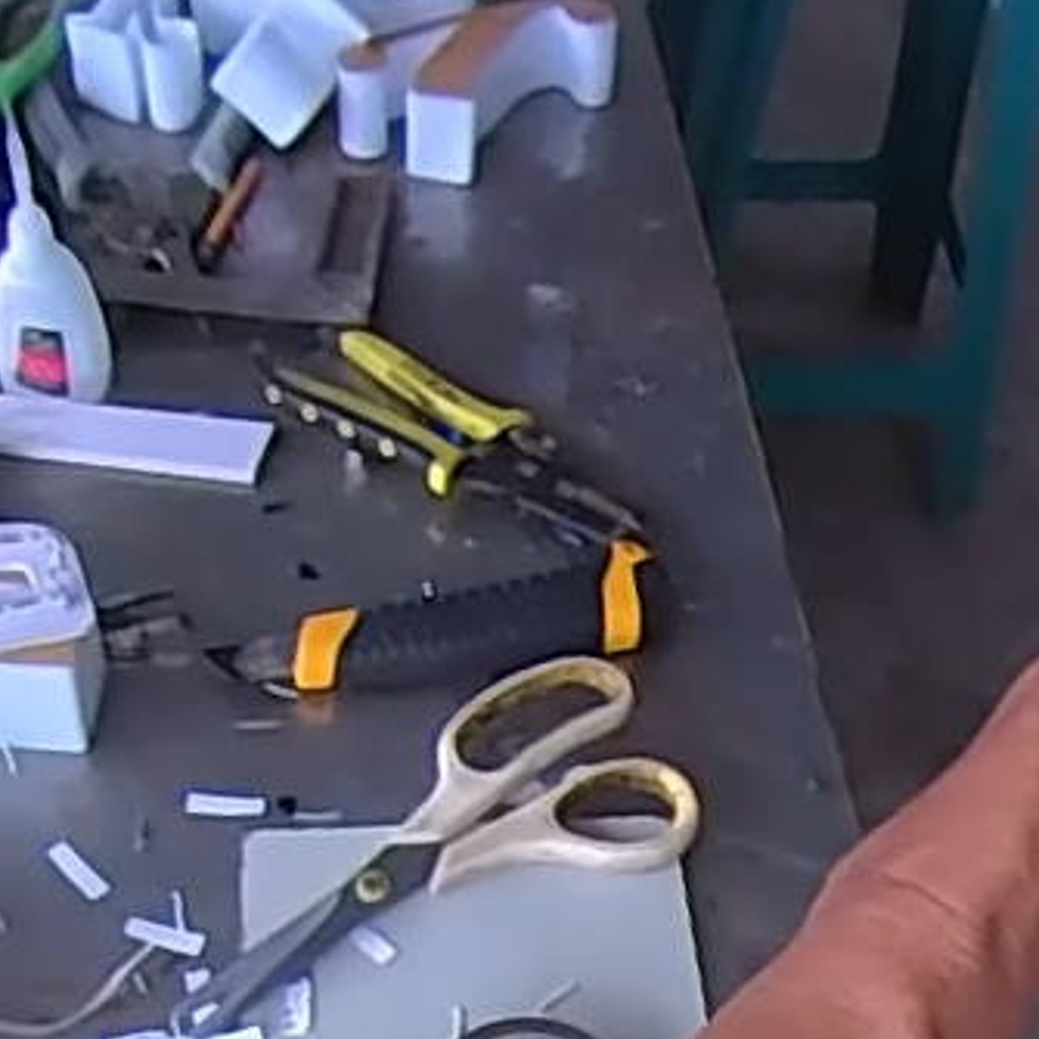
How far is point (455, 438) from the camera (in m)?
0.69
